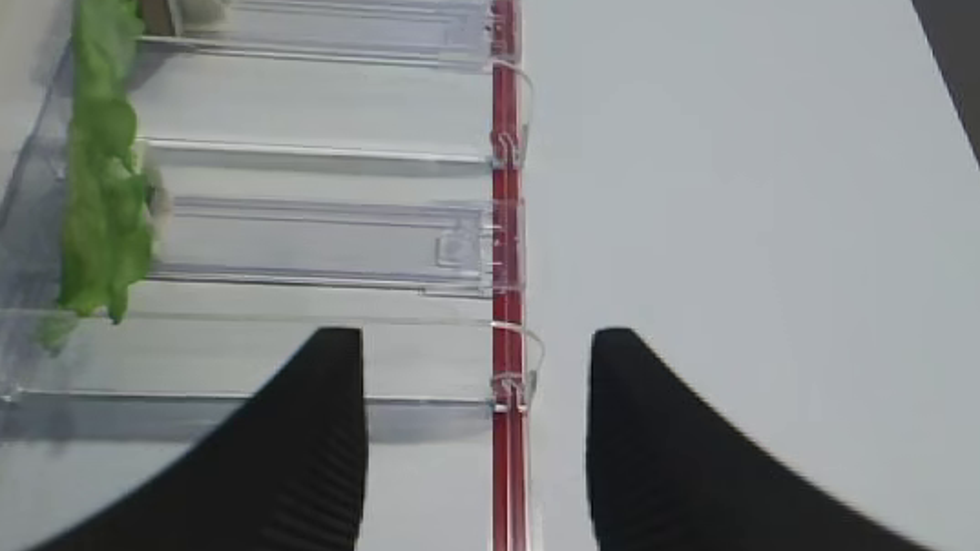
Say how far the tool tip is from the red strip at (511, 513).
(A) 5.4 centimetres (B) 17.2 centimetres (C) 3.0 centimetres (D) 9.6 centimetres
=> (B) 17.2 centimetres
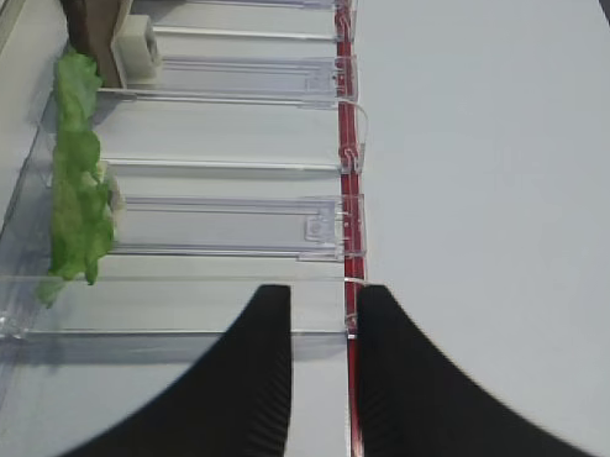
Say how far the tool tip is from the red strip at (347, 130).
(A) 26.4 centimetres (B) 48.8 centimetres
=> (A) 26.4 centimetres
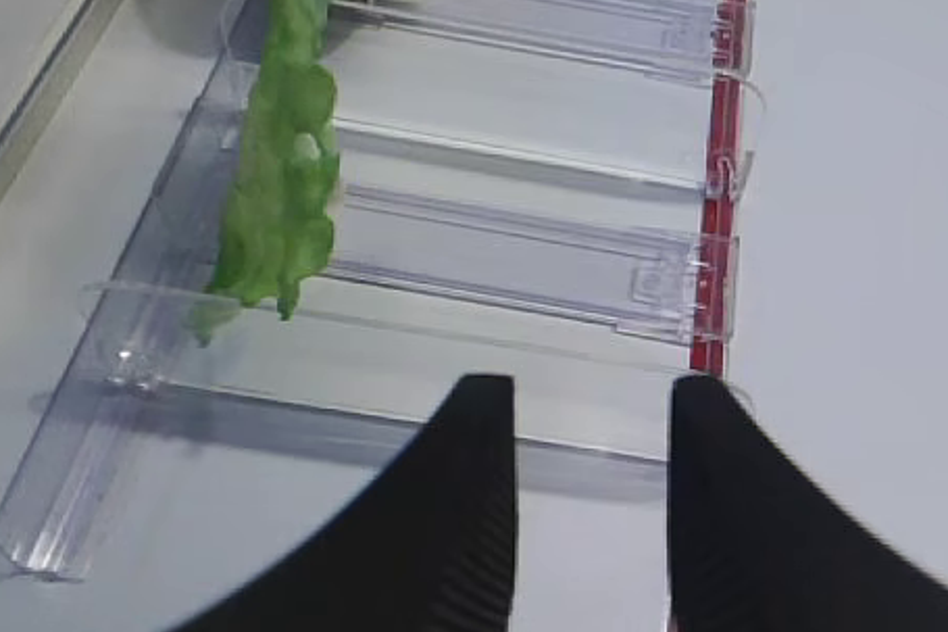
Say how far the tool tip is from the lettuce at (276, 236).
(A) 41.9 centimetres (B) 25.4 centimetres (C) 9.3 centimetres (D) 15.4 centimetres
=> (D) 15.4 centimetres
